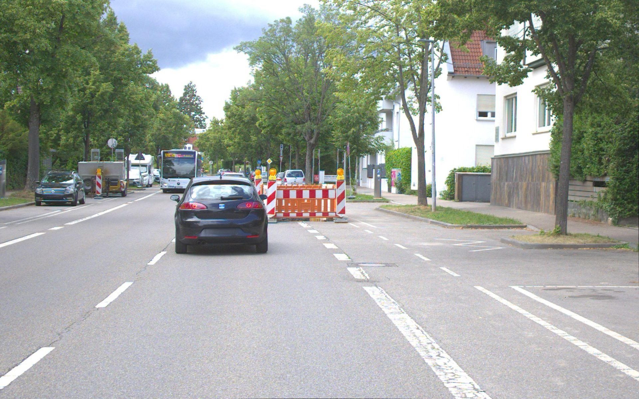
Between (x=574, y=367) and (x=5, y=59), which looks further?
(x=5, y=59)

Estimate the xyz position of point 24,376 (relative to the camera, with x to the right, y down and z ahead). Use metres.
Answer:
(-2.18, 1.34, 8.48)

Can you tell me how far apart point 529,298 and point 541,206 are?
1008 inches

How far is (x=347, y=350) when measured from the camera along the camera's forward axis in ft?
32.8

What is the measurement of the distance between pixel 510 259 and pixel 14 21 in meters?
19.2

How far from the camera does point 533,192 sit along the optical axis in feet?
133

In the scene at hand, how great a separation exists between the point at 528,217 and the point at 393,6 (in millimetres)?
11454

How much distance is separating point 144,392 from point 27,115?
52.9 m

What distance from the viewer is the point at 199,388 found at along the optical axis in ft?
26.4

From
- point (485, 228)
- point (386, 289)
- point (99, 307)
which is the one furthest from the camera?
point (485, 228)

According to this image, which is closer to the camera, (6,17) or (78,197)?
(6,17)

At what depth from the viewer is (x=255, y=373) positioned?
869 cm

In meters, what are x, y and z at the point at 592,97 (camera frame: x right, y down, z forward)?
(5.82, -2.05, 24.13)

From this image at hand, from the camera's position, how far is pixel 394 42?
40533mm

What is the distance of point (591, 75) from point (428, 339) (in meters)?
15.8

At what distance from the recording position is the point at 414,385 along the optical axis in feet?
27.1

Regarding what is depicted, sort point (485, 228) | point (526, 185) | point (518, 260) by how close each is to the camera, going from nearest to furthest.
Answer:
point (518, 260), point (485, 228), point (526, 185)

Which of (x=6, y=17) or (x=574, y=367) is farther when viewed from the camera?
(x=6, y=17)

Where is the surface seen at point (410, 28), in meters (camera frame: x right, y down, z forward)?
(3.48, -6.25, 42.83)

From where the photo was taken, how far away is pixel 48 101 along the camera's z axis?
56.5 m

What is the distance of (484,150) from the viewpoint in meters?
61.0

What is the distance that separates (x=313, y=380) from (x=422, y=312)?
4.42 metres

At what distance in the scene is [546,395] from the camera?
7.97 m
